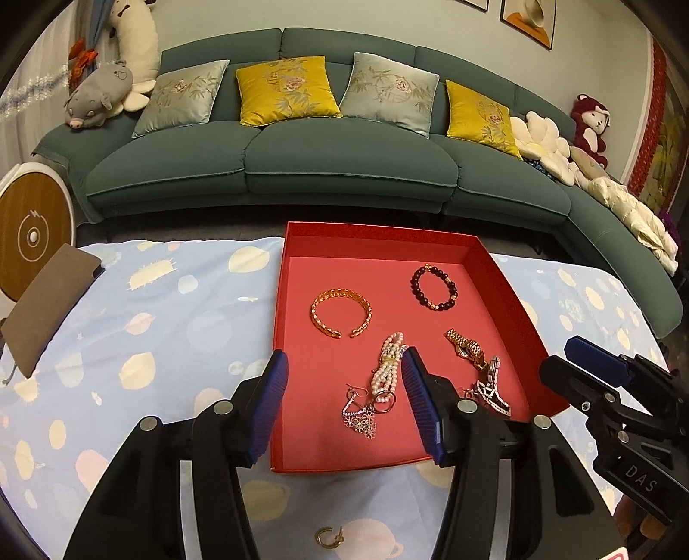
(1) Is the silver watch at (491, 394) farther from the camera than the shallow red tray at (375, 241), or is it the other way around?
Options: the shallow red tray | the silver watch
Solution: the shallow red tray
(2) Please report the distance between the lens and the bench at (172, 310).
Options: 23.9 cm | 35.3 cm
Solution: 23.9 cm
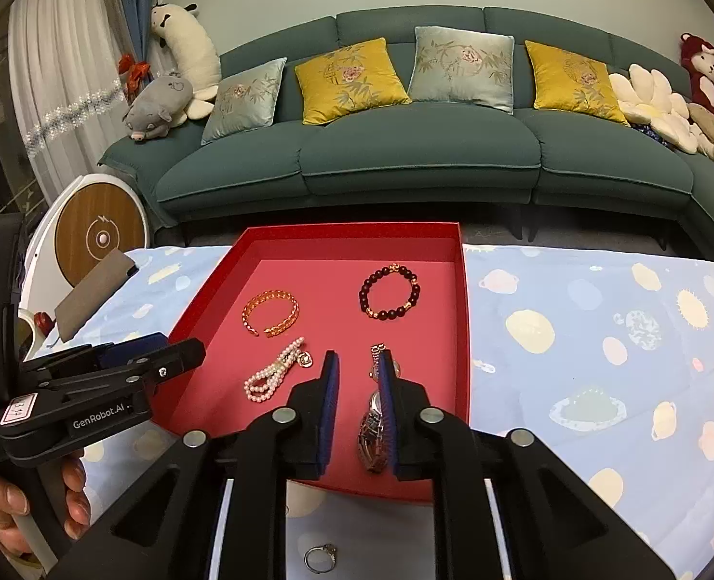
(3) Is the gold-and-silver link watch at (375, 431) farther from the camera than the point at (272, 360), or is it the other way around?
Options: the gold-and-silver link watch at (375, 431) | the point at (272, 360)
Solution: the point at (272, 360)
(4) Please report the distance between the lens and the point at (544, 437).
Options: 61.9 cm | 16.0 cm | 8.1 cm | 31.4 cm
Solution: 16.0 cm
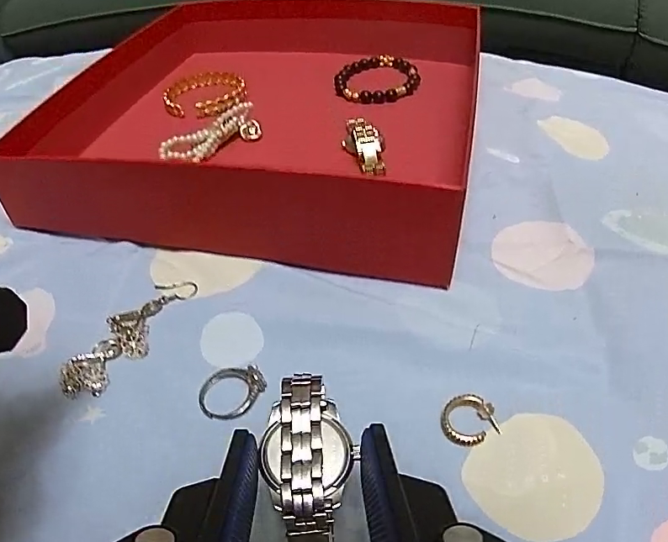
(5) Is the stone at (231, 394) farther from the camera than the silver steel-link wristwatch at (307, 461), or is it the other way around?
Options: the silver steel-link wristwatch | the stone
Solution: the stone
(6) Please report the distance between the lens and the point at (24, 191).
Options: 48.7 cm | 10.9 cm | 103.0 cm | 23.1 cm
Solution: 23.1 cm
